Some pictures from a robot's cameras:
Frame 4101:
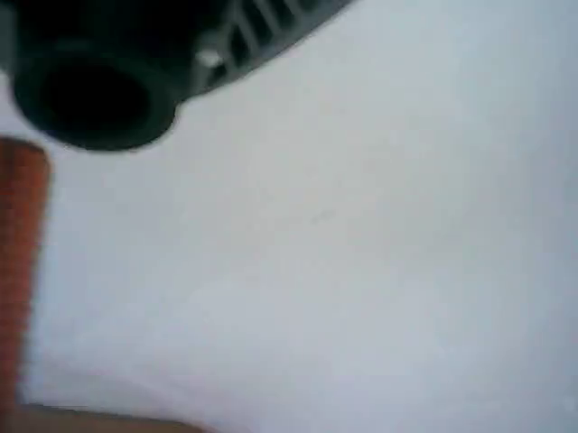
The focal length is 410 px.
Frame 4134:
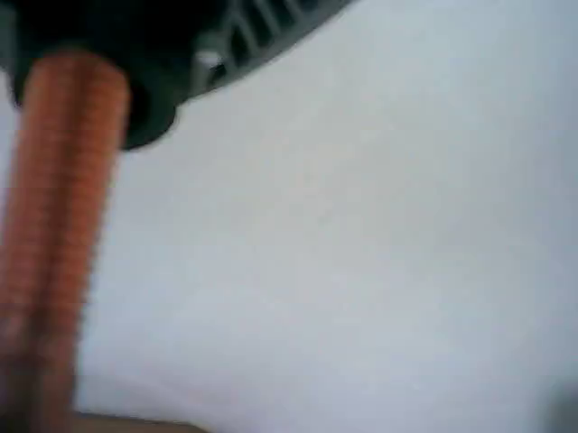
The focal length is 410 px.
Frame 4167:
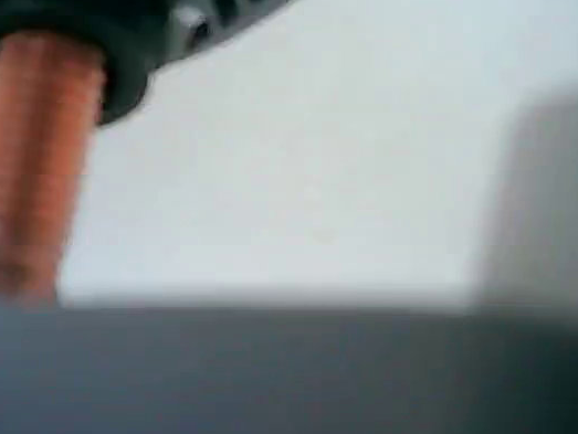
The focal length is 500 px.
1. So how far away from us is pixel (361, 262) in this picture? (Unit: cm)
23.8
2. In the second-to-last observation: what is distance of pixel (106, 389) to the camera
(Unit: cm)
22.4
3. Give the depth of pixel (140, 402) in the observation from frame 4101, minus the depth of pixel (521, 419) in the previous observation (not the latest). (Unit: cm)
3.8
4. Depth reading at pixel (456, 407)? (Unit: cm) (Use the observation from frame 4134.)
17.9
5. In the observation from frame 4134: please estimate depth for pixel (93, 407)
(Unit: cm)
21.8
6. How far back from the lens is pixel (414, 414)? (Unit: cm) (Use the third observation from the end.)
17.7
